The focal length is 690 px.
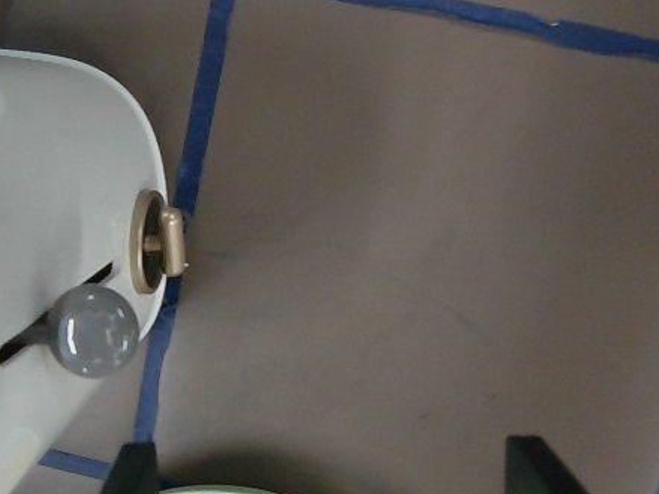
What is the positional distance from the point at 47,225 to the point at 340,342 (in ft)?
0.515

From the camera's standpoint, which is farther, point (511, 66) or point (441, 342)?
point (441, 342)

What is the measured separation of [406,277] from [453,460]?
88mm

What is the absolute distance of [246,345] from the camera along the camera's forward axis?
31.0 cm

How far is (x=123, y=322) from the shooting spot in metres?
0.169

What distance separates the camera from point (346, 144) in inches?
11.26

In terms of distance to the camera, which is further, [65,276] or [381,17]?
[381,17]

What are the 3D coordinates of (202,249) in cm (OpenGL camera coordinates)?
(-5.5, -0.1, -30.0)

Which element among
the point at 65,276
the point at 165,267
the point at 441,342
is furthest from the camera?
the point at 441,342

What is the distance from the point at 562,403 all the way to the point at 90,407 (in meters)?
0.212

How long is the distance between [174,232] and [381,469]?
0.150 meters

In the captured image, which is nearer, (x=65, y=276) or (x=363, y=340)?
(x=65, y=276)

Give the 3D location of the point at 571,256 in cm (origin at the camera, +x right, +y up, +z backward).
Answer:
(10.0, -0.4, -29.4)

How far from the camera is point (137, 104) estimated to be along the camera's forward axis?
265 millimetres

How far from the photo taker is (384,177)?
11.37 inches

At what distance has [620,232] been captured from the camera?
0.953 feet

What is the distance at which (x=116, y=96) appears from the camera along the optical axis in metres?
0.256

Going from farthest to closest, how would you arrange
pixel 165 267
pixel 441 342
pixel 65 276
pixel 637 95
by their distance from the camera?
pixel 441 342 > pixel 637 95 > pixel 165 267 > pixel 65 276

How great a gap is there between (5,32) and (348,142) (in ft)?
0.499

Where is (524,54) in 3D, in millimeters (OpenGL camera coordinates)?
(77, 76, -274)

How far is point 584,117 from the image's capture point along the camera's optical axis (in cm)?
27.9

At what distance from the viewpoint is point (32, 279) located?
0.563 feet

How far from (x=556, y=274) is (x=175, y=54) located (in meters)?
0.183
